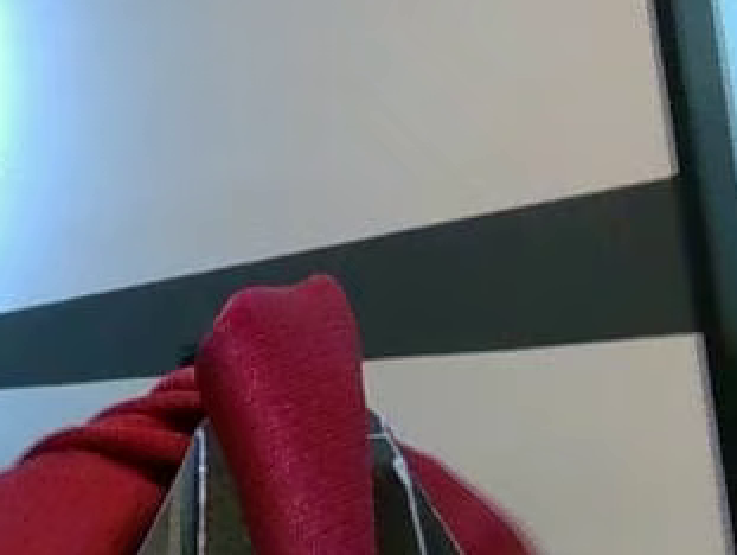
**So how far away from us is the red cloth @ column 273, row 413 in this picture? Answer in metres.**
0.080 metres

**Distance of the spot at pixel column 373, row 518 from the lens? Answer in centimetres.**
7.7 centimetres

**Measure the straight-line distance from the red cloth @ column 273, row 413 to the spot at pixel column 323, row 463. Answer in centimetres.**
0.6 centimetres

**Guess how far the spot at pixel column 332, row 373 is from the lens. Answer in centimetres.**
8.7 centimetres

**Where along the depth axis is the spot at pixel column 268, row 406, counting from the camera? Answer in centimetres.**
8.1 centimetres

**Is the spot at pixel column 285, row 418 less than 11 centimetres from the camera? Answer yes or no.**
yes

